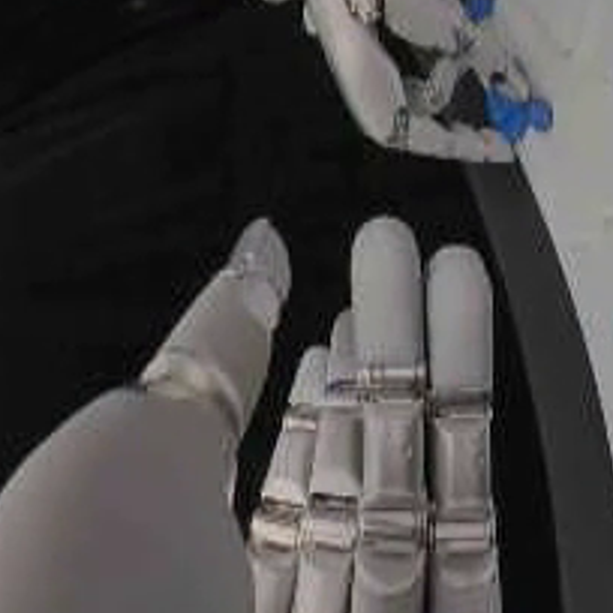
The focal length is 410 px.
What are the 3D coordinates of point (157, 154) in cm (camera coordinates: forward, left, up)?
(111.5, 39.7, 35.8)

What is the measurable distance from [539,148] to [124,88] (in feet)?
4.476

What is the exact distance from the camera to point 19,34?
4.171 feet

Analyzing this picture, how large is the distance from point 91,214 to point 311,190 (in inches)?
22.90

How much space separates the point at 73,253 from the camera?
38.15 inches

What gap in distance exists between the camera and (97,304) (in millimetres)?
888

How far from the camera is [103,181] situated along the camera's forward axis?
1.088 meters

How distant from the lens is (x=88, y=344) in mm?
839

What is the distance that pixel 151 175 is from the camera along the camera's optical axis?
107.5cm

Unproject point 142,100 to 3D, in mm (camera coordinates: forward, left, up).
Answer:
(1254, 495, 561)

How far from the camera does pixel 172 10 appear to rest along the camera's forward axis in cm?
143.0

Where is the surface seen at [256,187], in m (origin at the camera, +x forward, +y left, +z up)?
(1.016, 0.113, 0.234)

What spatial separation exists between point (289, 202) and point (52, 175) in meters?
0.770

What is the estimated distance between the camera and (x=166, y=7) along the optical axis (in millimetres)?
1414

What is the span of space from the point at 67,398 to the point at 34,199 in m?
0.628

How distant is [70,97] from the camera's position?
134.1 centimetres
